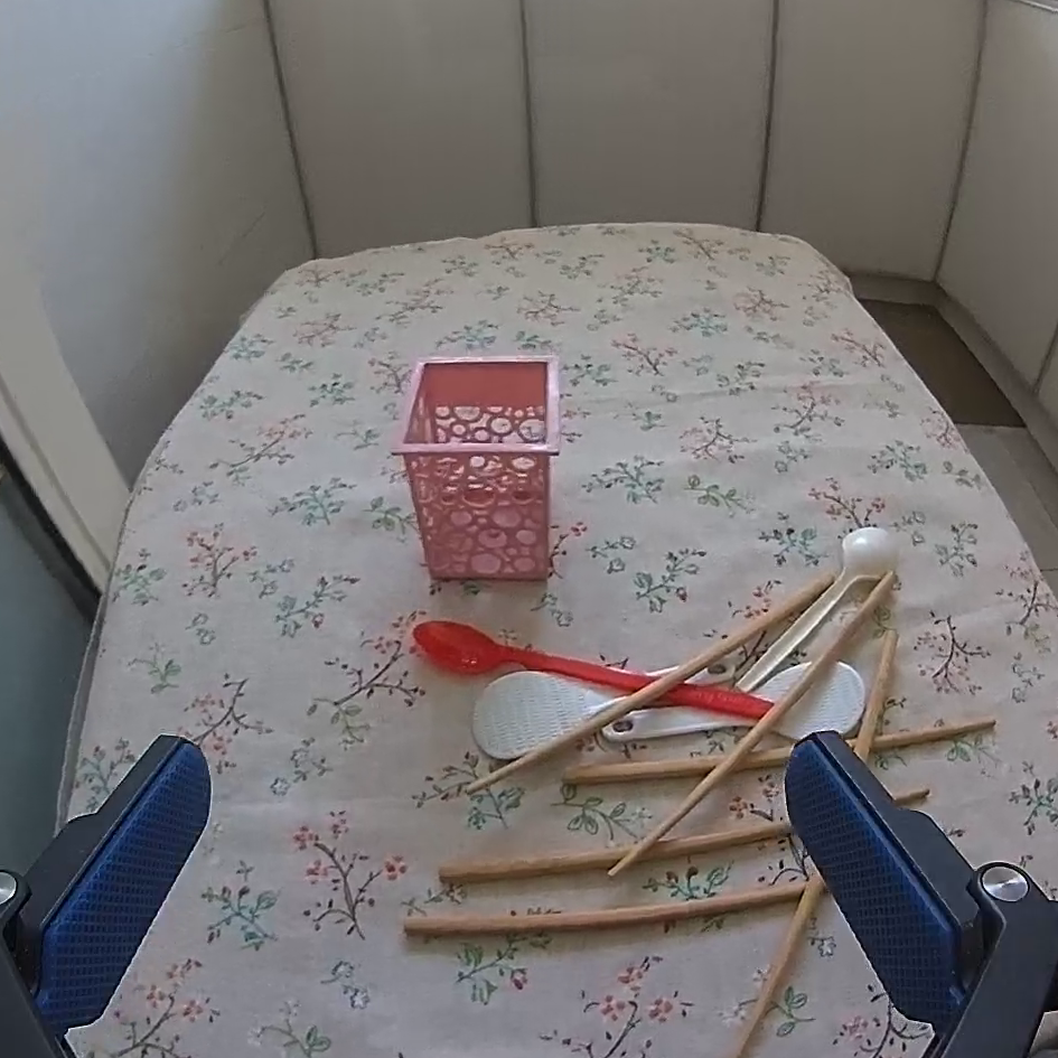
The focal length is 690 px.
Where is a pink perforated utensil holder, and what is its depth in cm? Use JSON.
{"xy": [485, 469], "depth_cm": 33.3}
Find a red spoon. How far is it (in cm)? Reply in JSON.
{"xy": [567, 662], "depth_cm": 34.4}
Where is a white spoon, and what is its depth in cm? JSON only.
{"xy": [869, 550], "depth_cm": 38.5}
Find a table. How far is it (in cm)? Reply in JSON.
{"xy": [611, 281], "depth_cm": 62.1}
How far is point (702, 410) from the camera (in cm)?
49.0
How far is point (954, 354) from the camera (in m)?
1.089
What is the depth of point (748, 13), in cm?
80.5
